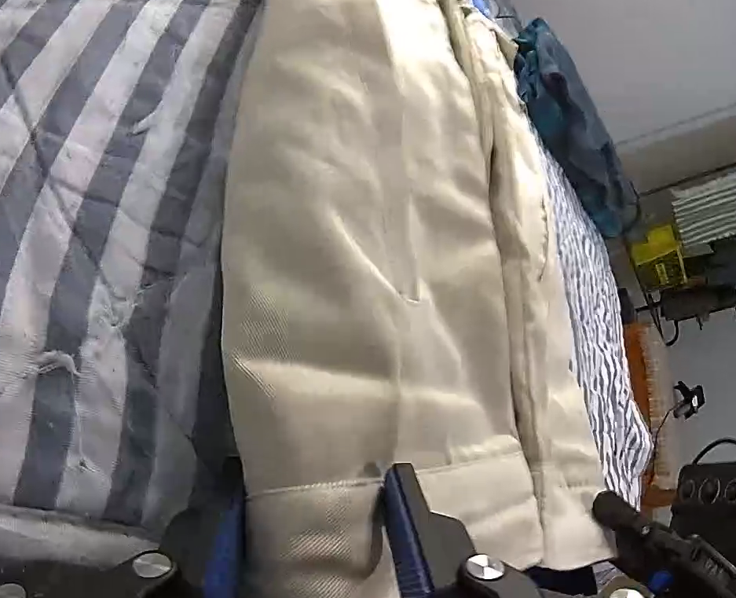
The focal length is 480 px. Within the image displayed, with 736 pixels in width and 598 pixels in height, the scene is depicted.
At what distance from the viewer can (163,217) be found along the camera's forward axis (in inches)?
5.05

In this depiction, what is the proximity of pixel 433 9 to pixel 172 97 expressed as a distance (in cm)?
23.5

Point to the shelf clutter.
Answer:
[730,232]

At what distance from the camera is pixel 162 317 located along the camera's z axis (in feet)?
0.393

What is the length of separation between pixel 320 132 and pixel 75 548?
13.5cm

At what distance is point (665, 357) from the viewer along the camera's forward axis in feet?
6.729

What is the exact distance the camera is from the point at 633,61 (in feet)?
5.973

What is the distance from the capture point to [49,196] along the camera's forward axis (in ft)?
0.332

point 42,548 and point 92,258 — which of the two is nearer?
point 42,548

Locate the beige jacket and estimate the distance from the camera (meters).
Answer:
(377,264), 0.143 meters

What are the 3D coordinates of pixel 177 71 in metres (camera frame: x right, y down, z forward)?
(-0.064, -0.083, 0.147)

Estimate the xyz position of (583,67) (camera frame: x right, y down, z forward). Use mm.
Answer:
(1031, -1109, 1912)

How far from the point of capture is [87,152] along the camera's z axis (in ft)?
0.372

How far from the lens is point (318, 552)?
9.6 centimetres

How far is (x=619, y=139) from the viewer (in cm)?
225.1

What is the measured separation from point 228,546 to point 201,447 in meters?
0.041

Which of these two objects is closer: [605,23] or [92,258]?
[92,258]

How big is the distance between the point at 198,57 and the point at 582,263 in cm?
50.2

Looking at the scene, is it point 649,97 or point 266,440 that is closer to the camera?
point 266,440
